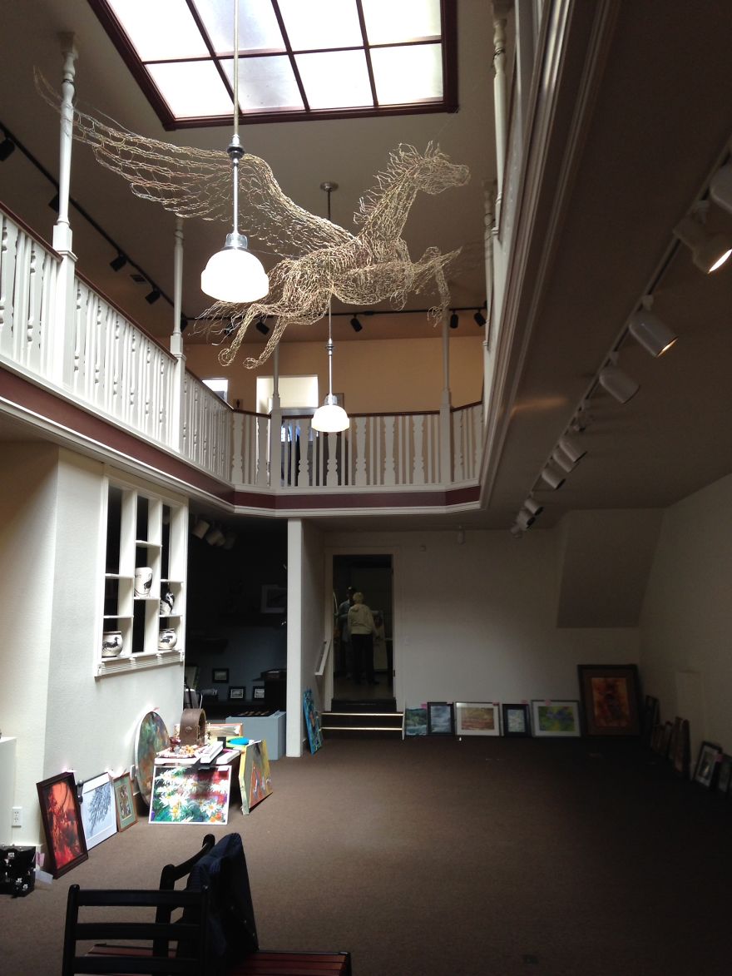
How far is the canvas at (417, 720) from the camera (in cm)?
1315.8
